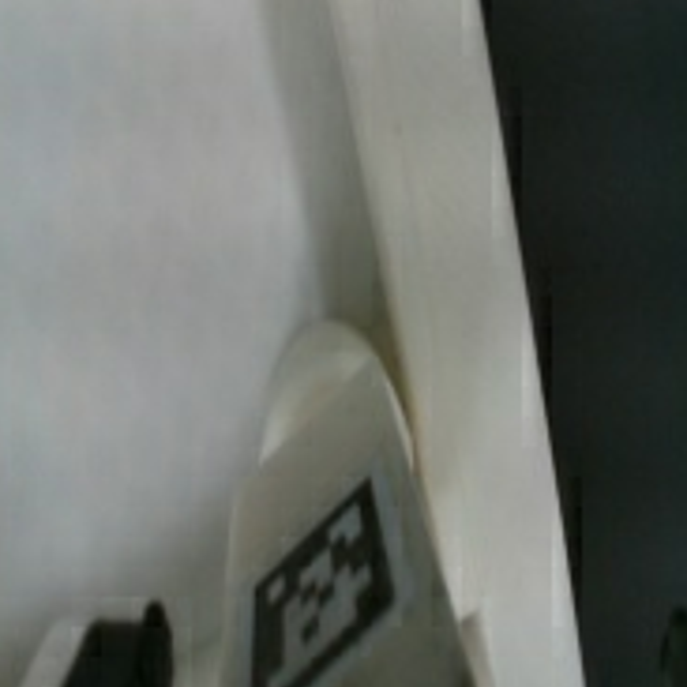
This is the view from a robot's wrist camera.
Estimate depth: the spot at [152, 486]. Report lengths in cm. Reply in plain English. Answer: The spot at [152, 486] appears at a camera distance of 14.7cm.
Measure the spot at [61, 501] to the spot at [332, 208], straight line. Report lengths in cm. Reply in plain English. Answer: The direct distance between the spot at [61, 501] and the spot at [332, 208] works out to 7.5cm.
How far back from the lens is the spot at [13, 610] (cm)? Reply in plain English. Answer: From where the picture was taken, the spot at [13, 610] is about 14.7cm away.
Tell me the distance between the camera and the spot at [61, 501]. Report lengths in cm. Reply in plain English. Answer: The depth of the spot at [61, 501] is 14.6cm.
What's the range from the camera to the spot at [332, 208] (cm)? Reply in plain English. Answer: Seen from the camera, the spot at [332, 208] lies at a depth of 14.4cm.
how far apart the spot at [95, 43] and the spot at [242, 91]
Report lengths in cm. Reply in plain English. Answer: The direct distance between the spot at [95, 43] and the spot at [242, 91] works out to 3.2cm.
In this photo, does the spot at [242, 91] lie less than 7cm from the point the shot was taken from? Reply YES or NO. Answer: NO
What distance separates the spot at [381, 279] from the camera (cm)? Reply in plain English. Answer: The camera is separated from the spot at [381, 279] by 14.6cm.
